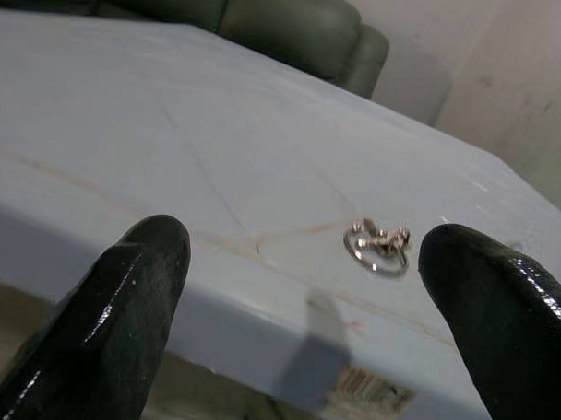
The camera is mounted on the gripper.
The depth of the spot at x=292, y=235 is 0.23m.
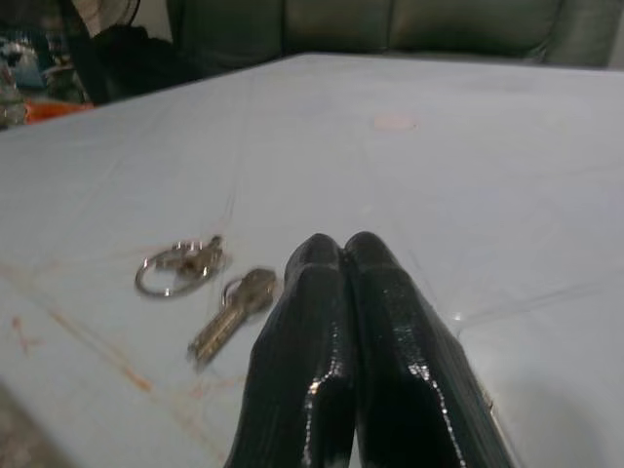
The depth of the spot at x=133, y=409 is 0.15m.
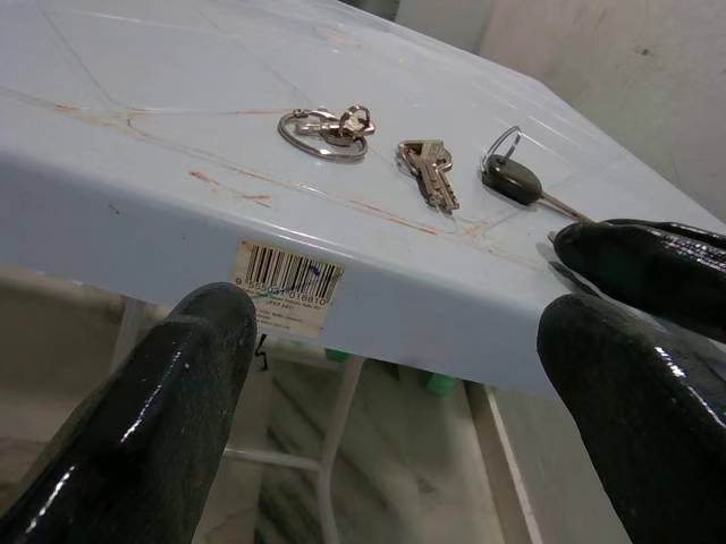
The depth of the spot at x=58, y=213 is 0.14m.
